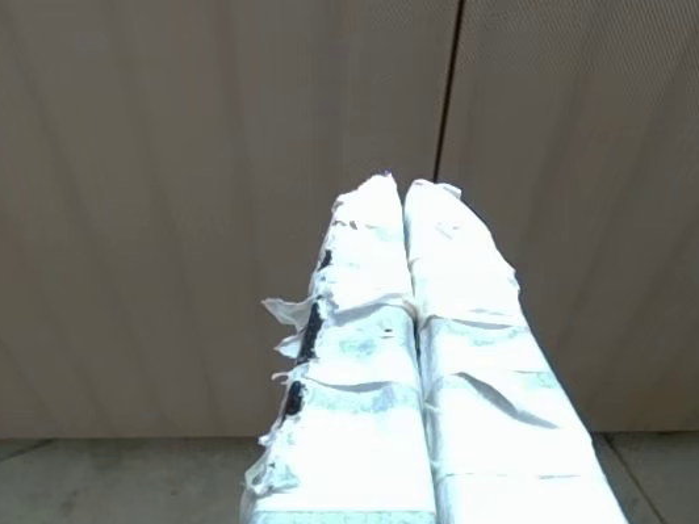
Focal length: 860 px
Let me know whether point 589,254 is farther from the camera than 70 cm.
no
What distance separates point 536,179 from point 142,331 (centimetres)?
Just about 29.0 cm.
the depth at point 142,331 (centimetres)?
Maybe 58.8 cm.
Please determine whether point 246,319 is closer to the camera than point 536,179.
no
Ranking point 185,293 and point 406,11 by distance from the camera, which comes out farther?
I'd go with point 185,293.
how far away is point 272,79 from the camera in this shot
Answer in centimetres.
About 39.3 cm from the camera.
